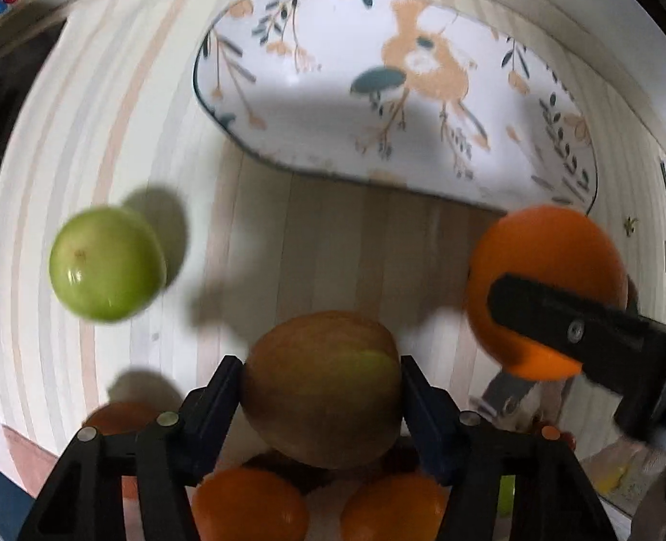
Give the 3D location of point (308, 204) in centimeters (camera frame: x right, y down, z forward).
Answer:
(-1.2, -3.3, 14.5)

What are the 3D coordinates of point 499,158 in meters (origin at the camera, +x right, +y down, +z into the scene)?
(0.106, -0.071, 0.157)

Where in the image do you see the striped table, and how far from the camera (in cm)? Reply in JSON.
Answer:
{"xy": [121, 124], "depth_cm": 13.0}

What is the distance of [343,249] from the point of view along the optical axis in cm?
14.7

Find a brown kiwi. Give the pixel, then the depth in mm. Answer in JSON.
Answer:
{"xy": [321, 387], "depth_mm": 94}

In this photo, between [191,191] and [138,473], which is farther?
[191,191]

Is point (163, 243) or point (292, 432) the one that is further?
point (163, 243)

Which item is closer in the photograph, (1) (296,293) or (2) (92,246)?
(2) (92,246)

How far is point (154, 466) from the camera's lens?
0.164 feet

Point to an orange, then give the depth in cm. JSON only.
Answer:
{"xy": [546, 264], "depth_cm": 8.8}

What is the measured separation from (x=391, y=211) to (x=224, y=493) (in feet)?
0.55

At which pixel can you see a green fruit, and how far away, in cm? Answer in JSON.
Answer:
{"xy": [107, 264], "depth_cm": 7.7}

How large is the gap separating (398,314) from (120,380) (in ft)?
0.52

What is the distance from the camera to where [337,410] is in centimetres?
9.2

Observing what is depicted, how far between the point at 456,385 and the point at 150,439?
157mm

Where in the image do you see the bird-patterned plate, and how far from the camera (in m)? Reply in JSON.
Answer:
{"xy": [314, 124], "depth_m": 0.138}

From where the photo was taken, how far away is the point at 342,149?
0.451 ft

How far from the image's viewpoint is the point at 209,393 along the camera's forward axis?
0.09 meters

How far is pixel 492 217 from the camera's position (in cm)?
16.2

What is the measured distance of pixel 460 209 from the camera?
15.8 cm

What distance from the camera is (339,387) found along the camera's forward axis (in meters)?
0.09
